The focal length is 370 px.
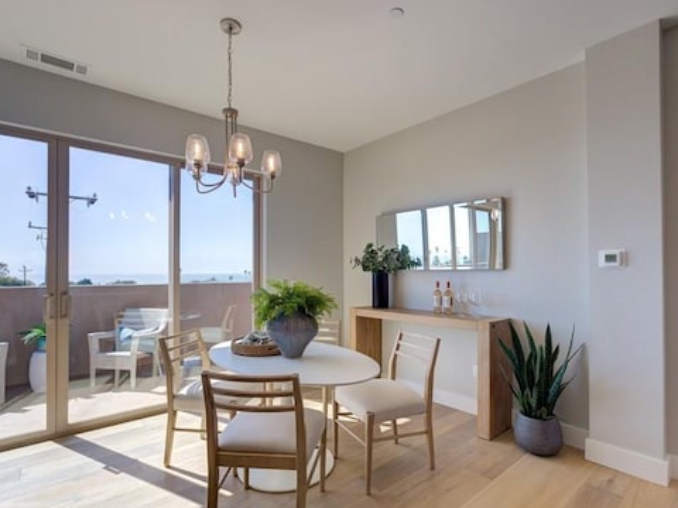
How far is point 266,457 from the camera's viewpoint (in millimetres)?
1618

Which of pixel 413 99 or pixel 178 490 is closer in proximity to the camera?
pixel 178 490

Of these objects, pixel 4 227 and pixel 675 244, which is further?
pixel 4 227

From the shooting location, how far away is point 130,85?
3022 millimetres

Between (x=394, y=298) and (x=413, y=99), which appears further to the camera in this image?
(x=394, y=298)

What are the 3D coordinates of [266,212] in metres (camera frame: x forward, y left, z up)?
(3.93, 0.76, 0.43)

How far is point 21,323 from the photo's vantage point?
2761 millimetres

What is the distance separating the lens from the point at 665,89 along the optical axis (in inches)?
87.0

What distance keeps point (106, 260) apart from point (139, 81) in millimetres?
1441

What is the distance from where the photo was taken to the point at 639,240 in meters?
2.16

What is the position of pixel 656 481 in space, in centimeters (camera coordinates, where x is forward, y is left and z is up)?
(201, -185, -133)

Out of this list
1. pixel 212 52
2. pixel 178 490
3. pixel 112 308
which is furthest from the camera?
pixel 112 308

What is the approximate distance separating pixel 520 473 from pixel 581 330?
1059 millimetres

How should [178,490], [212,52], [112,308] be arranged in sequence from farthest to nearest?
1. [112,308]
2. [212,52]
3. [178,490]

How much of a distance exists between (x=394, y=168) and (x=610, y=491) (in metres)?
3.15

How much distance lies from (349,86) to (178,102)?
1506mm

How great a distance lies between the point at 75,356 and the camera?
2.94 metres

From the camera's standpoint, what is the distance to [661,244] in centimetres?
208

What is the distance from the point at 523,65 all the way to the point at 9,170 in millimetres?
3762

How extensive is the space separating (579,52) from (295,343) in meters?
2.69

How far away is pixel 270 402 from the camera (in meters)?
2.75

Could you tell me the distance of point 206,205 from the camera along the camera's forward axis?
3.64 meters

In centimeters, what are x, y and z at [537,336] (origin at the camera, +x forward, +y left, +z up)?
(273, -152, -64)
